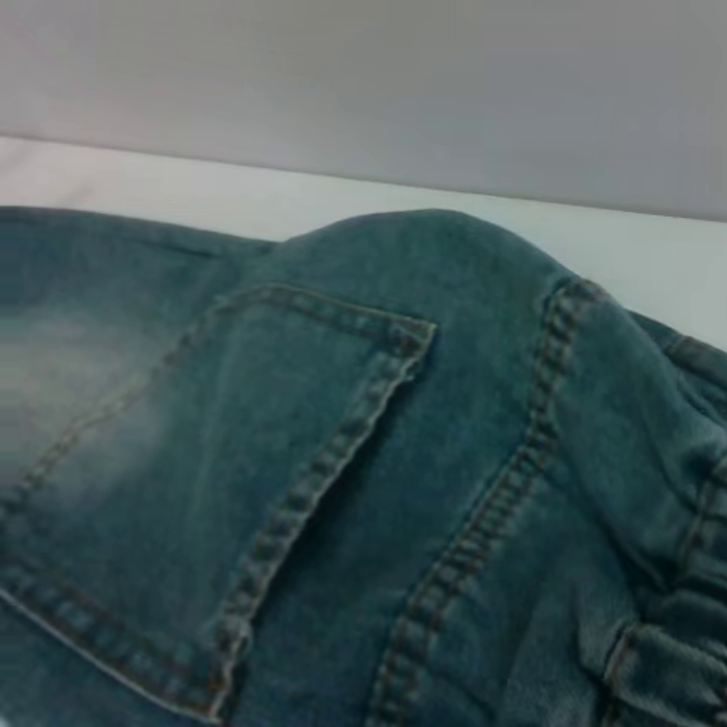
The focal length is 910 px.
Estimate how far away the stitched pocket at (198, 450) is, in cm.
26.1
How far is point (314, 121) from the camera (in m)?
0.386
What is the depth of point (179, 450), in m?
0.277
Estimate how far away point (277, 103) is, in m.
0.385
